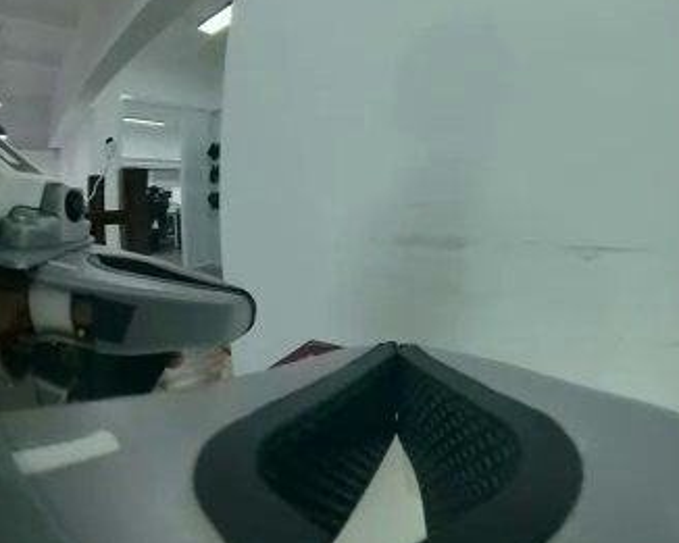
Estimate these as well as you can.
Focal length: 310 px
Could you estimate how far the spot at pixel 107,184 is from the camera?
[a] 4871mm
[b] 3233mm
[b]
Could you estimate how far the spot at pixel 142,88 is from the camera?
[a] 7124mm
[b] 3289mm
[b]
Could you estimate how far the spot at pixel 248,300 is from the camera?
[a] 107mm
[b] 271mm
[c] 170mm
[c]
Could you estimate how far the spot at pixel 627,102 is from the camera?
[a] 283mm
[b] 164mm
[a]
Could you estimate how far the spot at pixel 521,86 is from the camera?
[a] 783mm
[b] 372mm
[b]
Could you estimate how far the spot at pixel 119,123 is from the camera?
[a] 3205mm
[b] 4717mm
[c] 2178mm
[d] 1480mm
[a]
